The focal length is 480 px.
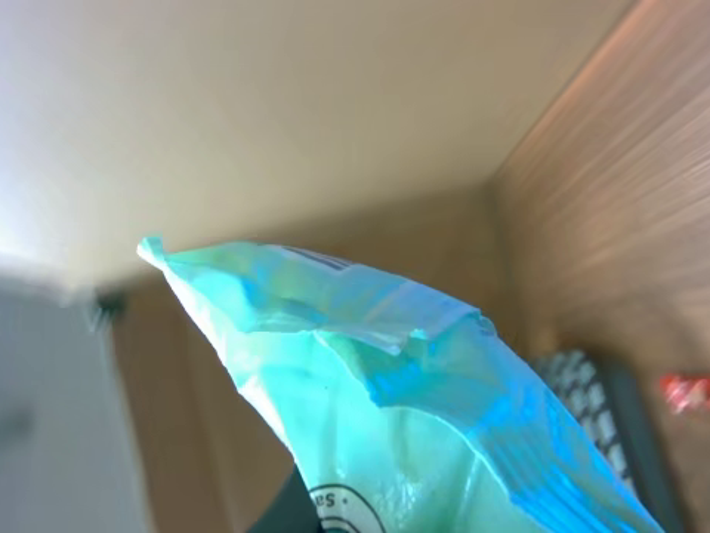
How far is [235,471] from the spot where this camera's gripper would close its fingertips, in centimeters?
91.9

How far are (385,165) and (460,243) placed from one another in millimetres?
296

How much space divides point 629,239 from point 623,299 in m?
0.075

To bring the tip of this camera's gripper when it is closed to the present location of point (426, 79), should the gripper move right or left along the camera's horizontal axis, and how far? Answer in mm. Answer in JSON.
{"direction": "right", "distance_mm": 60}

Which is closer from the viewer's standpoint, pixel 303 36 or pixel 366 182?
pixel 303 36

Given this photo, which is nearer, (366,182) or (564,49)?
(564,49)

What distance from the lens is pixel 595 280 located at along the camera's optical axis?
55.8cm

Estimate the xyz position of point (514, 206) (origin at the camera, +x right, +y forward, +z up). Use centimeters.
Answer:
(26.2, 76.8, 9.8)

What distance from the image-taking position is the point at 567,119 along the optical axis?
1.773 feet

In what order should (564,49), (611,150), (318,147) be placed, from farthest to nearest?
(318,147) → (611,150) → (564,49)

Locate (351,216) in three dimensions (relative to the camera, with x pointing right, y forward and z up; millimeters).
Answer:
(-4, 869, 89)

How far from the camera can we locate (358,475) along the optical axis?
0.070 m

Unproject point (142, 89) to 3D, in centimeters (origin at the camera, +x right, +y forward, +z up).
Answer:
(-16.0, 37.7, 13.5)

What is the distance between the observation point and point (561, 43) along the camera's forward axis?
0.423 metres

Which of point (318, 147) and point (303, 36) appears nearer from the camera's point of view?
point (303, 36)

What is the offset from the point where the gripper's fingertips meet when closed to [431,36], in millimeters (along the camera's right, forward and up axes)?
(53, 281, 217)

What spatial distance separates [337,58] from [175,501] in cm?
85.9

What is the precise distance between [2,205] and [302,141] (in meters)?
0.324

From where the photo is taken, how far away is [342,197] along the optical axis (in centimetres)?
76.1

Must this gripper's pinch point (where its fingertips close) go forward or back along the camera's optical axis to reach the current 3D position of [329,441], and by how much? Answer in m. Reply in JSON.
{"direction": "back", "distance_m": 0.019}

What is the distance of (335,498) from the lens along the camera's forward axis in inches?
2.52

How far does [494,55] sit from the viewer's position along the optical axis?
422 millimetres

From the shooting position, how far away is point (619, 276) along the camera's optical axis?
50.4 cm

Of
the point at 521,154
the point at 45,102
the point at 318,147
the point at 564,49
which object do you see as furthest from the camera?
the point at 521,154

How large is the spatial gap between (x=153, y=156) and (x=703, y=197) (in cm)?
49.7

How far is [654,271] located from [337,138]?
1.165ft

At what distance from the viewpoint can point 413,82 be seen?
17.45 inches
